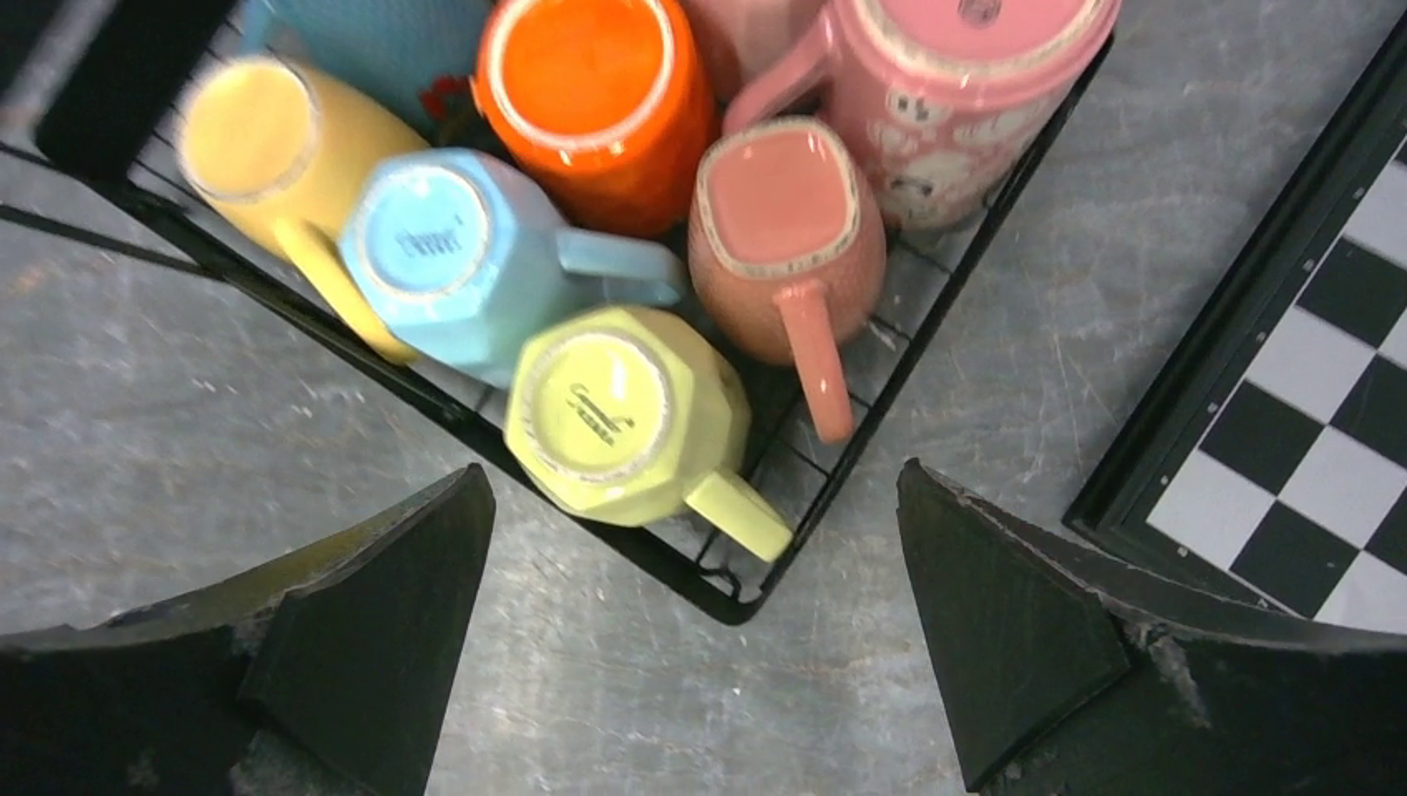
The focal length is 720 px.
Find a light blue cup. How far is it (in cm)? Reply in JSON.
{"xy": [467, 257], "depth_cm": 23.3}
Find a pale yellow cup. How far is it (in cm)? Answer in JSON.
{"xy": [286, 136], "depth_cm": 25.3}
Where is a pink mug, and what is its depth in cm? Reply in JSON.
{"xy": [944, 75], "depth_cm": 21.0}
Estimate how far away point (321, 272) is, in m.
0.27
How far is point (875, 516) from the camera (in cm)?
34.0
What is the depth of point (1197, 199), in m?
0.33
